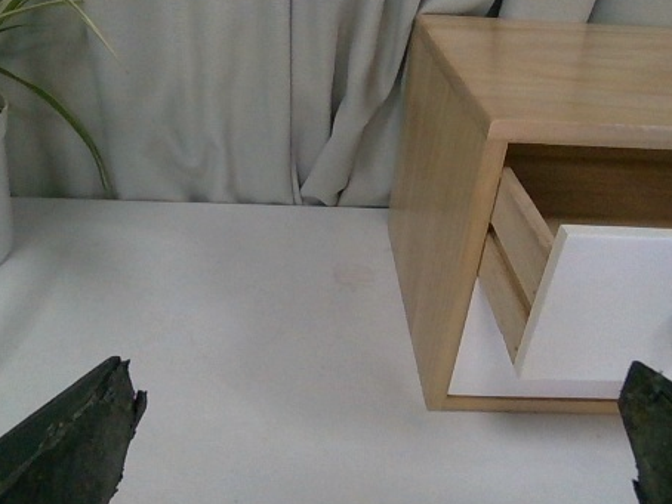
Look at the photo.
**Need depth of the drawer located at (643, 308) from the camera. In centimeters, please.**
~24.8 centimeters

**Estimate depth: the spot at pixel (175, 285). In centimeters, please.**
~51.2 centimeters

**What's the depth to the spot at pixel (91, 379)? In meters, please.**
~0.086 meters

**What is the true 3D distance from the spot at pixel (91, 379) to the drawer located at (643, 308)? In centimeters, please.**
~23.1 centimeters

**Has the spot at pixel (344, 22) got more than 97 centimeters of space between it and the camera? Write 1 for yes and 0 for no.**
0

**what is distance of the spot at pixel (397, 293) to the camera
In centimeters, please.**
~52.6 centimeters

